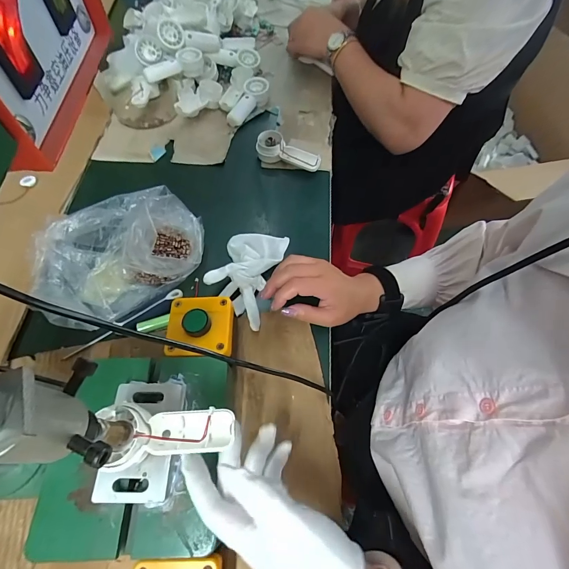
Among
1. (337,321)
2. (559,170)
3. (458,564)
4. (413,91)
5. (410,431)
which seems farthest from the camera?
(559,170)

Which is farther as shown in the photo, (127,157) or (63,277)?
(127,157)

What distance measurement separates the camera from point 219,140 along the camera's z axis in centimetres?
57.6

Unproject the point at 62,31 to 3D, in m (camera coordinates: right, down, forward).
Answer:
(-0.075, -0.086, 0.111)

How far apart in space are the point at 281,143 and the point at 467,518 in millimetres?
520

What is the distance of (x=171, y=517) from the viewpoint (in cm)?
27.5

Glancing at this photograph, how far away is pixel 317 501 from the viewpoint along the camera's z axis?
0.319 metres

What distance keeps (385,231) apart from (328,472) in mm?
1213

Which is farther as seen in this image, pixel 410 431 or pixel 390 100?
pixel 390 100

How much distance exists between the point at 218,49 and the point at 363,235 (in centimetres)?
93.9

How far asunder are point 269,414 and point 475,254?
0.314m

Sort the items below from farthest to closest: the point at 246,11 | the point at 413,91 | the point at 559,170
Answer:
the point at 559,170 > the point at 246,11 > the point at 413,91

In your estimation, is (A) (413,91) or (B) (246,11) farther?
(B) (246,11)

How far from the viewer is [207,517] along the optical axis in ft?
0.790

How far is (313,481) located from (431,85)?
1.817 feet

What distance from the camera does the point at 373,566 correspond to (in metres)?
0.269

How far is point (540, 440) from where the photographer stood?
21.2 centimetres

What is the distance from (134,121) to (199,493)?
584 millimetres

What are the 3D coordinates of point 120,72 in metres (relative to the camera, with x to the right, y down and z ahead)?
(-0.323, -0.418, 0.646)

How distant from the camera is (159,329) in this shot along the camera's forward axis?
406 mm

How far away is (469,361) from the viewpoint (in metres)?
0.273

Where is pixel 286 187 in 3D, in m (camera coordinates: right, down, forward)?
(0.003, -0.160, 0.541)

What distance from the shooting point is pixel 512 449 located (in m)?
0.230
